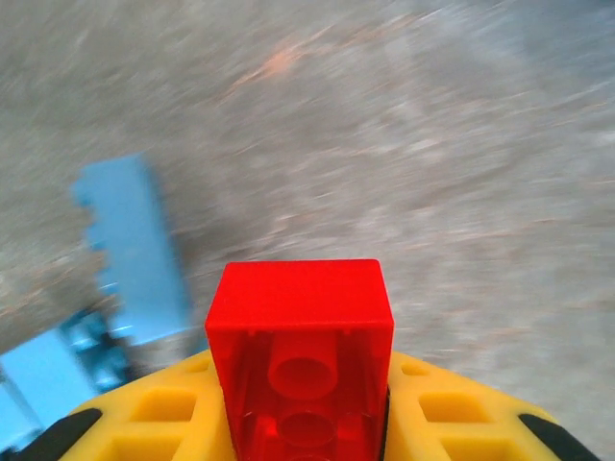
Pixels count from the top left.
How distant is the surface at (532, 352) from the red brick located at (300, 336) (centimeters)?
20.3 centimetres
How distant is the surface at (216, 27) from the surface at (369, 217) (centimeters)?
11.1 centimetres
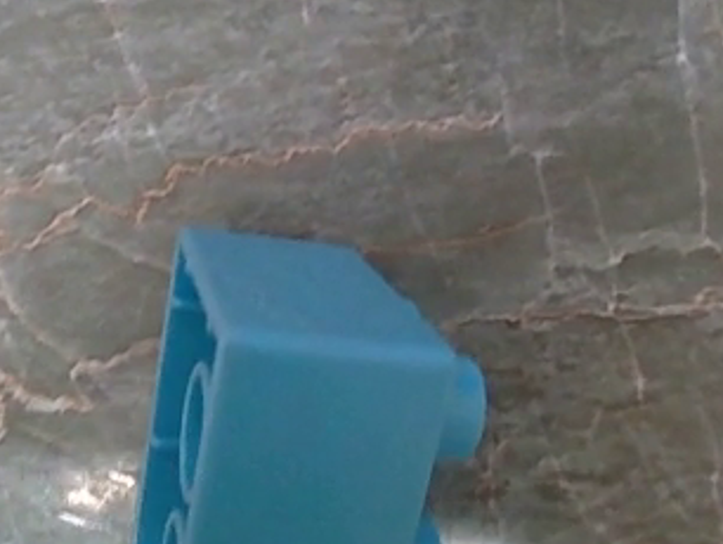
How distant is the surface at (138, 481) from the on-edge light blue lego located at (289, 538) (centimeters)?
4.6 centimetres
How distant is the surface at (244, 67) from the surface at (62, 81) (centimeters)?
2.2 centimetres
